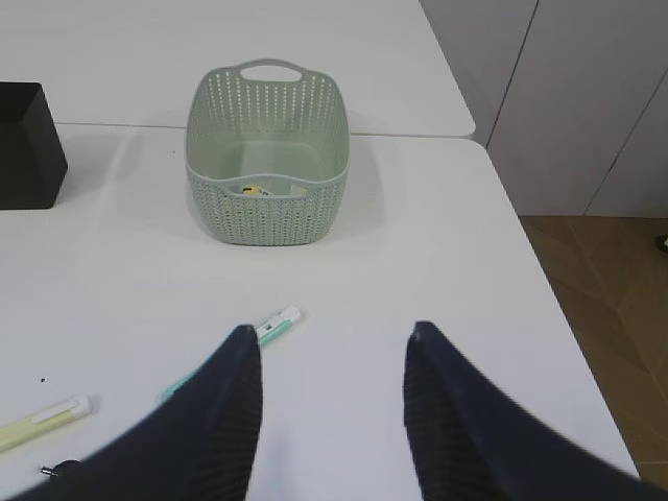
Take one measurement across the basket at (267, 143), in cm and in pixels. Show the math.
Real span ≈ 15.7 cm
Edge pixels: (186, 152), (348, 152)
Apparent span = 348 − 186 = 162 px
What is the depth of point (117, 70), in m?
0.733
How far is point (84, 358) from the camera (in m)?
0.405
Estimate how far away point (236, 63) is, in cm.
77.3
